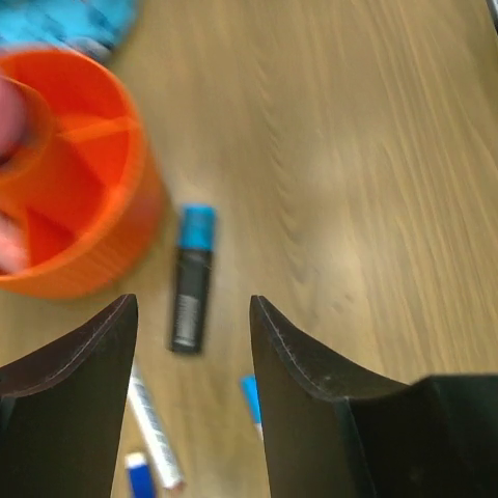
hand lateral shift for the orange tub @ (x=81, y=189) (inches; positive means right) ... -3.0
left or right from the fingertips to the blue shark-print cloth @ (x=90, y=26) ... left
forward TCP travel left to the blue-capped black marker @ (x=192, y=267) (inches) ... 3.8
the orange tub @ (x=81, y=189) approach depth from the gripper tips (inches) ... 4.6
the blue shark-print cloth depth from viewpoint (inches) ... 13.8
